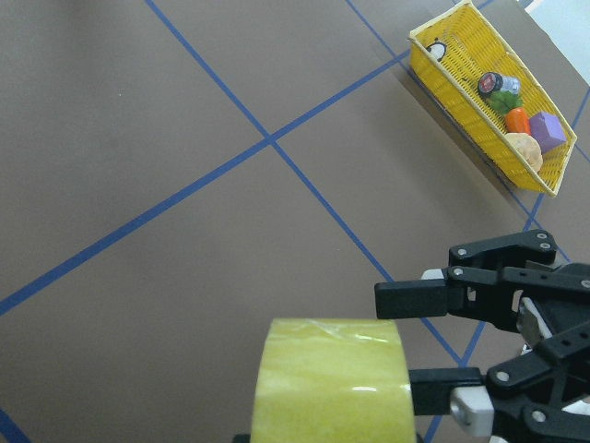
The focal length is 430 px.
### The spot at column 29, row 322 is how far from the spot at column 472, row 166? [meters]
~0.723 m

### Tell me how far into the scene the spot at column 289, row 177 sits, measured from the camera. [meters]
~0.560 m

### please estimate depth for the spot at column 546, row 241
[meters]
~0.248 m

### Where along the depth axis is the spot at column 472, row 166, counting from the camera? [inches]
~31.0 in

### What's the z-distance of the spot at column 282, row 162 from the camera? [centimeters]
~56.6 cm

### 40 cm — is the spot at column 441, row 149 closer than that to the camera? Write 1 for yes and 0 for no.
0

